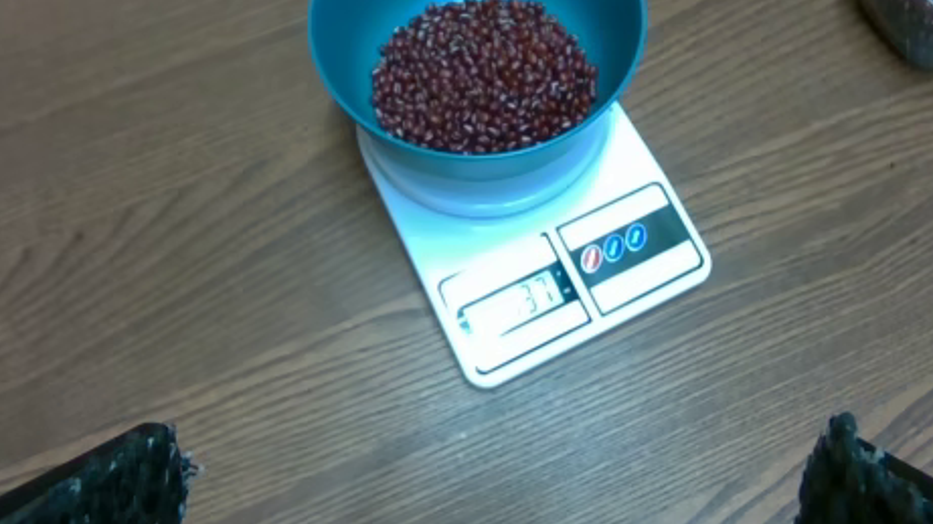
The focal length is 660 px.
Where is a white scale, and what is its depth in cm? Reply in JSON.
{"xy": [557, 249], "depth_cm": 36.7}
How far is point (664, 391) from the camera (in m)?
0.359
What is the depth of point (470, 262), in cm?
36.3
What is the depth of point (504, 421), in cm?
35.2
